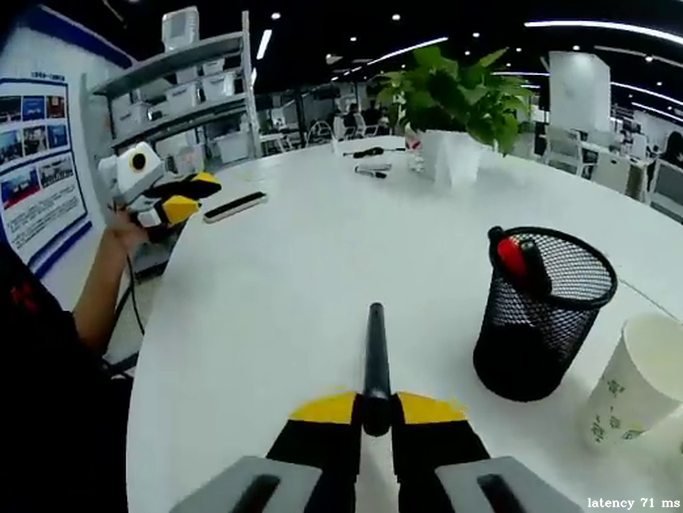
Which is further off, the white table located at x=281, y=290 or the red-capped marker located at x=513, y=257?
the white table
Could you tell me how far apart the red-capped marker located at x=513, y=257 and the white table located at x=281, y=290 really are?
about 0.254 meters
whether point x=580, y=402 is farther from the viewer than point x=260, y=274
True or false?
false
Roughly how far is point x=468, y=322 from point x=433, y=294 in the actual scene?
about 0.052 meters
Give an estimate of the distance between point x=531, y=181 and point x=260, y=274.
about 0.711 meters
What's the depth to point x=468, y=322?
about 0.228 meters
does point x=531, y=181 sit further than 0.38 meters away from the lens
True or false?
true
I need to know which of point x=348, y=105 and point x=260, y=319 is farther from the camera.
point x=348, y=105
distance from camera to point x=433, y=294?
about 0.271 meters
